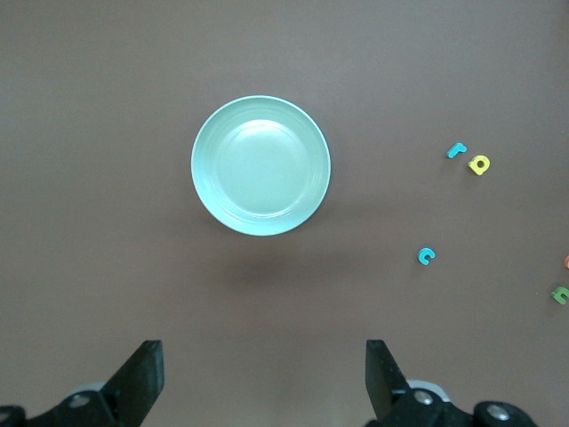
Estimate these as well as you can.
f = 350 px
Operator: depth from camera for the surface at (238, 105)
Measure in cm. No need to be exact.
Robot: 48 cm
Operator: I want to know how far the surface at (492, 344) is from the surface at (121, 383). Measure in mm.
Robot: 628 mm
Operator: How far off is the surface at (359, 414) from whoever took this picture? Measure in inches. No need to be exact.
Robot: 24 in
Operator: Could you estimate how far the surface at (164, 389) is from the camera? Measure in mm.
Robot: 606 mm
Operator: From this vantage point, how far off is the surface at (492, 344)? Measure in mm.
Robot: 572 mm
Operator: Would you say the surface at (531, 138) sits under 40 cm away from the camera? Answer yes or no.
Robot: no
